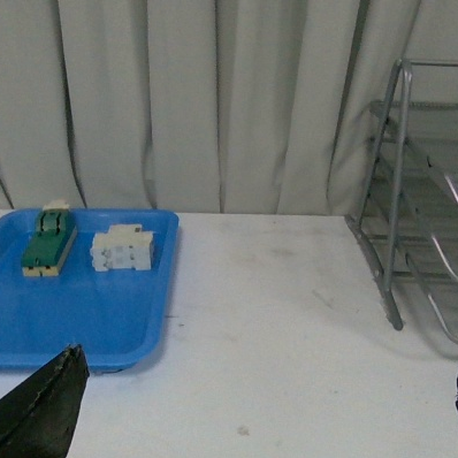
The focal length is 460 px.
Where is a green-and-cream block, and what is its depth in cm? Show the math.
Pixel: (48, 245)
Endpoints: (32, 235), (70, 250)
Apparent size = sqrt((70 - 32)**2 + (250 - 235)**2) = 41 px
True size ~ 5.5 cm
Distance from the camera = focal length * true size / apparent size = 460 * 5.5 / 41 = 61.7 cm
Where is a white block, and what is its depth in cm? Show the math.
Pixel: (122, 250)
Endpoints: (91, 248), (152, 246)
Apparent size = sqrt((152 - 91)**2 + (248 - 246)**2) = 61 px
True size ~ 7.8 cm
Distance from the camera = focal length * true size / apparent size = 460 * 7.8 / 61 = 58.8 cm
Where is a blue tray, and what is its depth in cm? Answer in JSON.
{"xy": [29, 306], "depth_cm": 54.8}
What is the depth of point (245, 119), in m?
0.656
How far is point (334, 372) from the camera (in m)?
0.459
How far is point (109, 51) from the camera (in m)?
0.608
